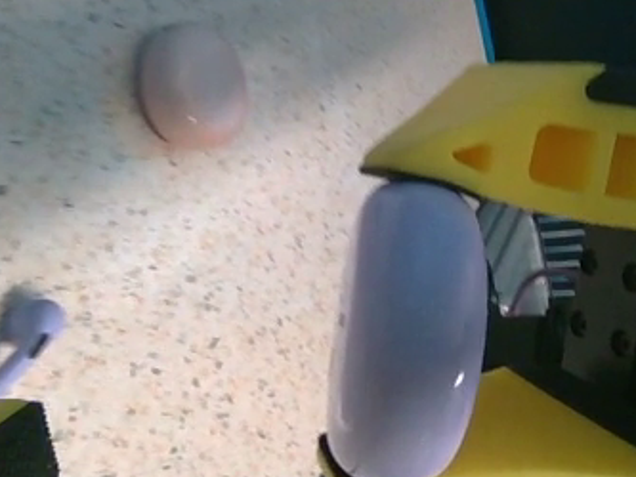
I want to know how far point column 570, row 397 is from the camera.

16 cm.

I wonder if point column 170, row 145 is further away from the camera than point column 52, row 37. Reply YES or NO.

YES.

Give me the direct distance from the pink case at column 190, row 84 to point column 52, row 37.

5 cm.

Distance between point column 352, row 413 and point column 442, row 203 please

3 cm.

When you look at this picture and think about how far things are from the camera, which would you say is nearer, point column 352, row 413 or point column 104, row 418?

Point column 352, row 413.

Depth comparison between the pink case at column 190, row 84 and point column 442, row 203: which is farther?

The pink case at column 190, row 84.

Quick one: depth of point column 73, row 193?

24 cm.

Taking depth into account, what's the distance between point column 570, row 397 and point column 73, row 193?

16 cm.

